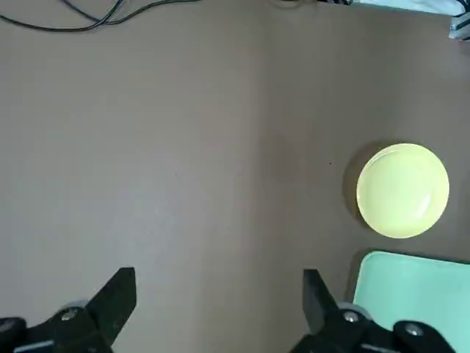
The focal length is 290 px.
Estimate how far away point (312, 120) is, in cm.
54.6
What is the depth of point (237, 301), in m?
0.57
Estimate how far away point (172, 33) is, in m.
0.52
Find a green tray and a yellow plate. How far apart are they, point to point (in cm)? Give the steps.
Green tray: at (399, 287), depth: about 58.0 cm
Yellow plate: at (402, 193), depth: about 56.3 cm
Gap in the image plane: about 19.4 cm
Depth gap = 58.0 - 56.3 = 1.7 cm
Straight-line distance = sqrt(gap in the image plane^2 + depth gap^2) = sqrt(19.4^2 + 1.7^2) = 19.5 cm
